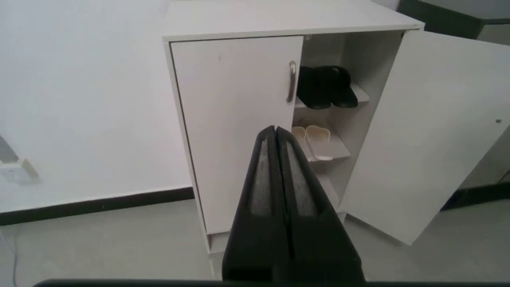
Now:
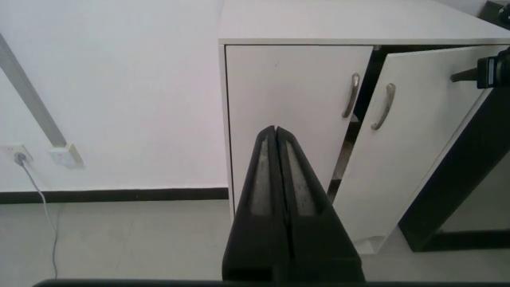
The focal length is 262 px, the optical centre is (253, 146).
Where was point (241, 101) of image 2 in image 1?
[192, 95]
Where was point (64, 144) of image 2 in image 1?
[15, 159]
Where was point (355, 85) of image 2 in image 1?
[293, 72]
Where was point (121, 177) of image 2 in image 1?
[83, 188]
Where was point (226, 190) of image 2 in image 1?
[191, 189]
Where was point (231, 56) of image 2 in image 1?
[177, 52]
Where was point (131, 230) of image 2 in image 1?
[100, 241]
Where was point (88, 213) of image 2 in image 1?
[50, 230]
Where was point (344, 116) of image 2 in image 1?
[288, 101]
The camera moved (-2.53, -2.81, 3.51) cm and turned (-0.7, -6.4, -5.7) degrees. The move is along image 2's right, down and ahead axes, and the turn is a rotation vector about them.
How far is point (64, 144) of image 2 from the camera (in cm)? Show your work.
Match in image 1: (15, 159)
Lens distortion: small
Corrected for the turn = (15, 159) rotated by (0.7, 6.4, 5.7) degrees = (64, 135)
Shift in y = 135 - 144 = -9 px, too small to triangulate
Depth by eye ~ 78.3 cm
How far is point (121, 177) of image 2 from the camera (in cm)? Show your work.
Match in image 1: (83, 188)
Lens distortion: small
Corrected for the turn = (83, 188) rotated by (0.7, 6.4, 5.7) degrees = (119, 168)
Shift in y = 168 - 177 = -9 px, too small to triangulate
Depth by eye ~ 89.4 cm
